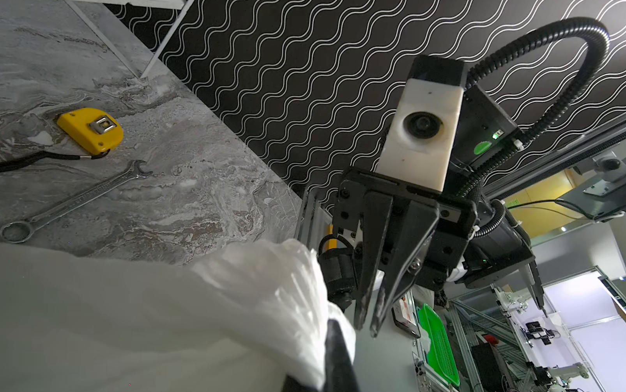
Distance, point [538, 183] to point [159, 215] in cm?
82 centimeters
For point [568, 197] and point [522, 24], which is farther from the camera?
Point [568, 197]
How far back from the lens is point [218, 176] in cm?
52 centimeters
